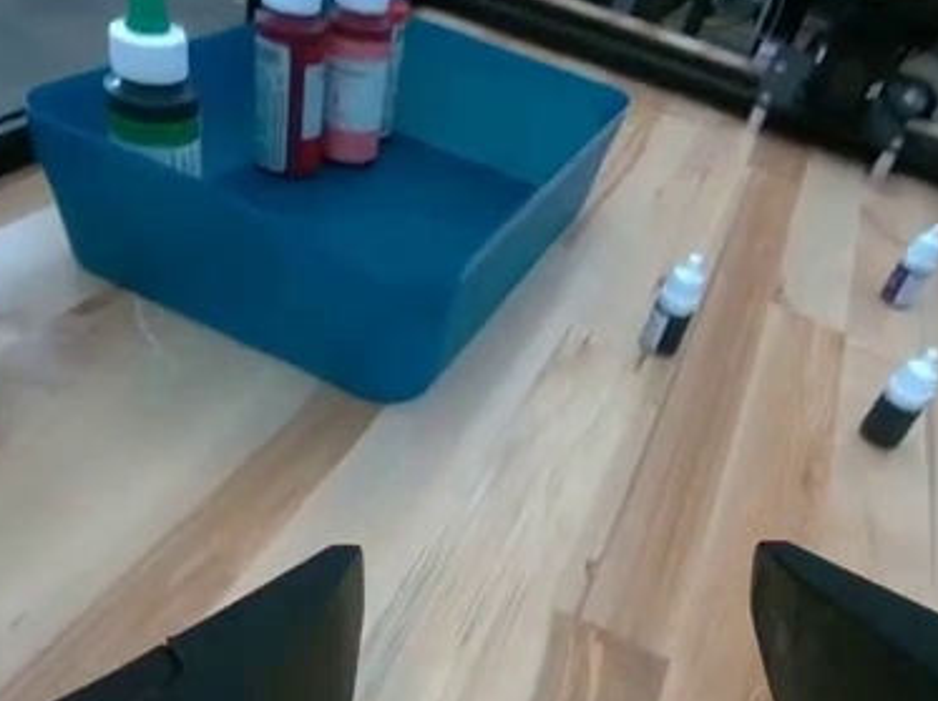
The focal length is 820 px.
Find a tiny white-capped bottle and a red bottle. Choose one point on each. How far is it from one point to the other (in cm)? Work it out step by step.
Tiny white-capped bottle: pixel (677, 300), depth ≈ 37.3 cm
Red bottle: pixel (292, 31), depth ≈ 38.5 cm
Difference in the image plane ≈ 22.2 cm
Depth difference = 38.5 − 37.3 = 1.2 cm
Distance = √(difference in the image plane² + depth difference²) = √(22.2² + 1.2²) = 22.2 cm
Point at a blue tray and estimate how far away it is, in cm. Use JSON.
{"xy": [348, 267], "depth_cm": 28.3}
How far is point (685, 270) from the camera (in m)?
0.370
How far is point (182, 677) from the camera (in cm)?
6.9
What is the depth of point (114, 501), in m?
0.264
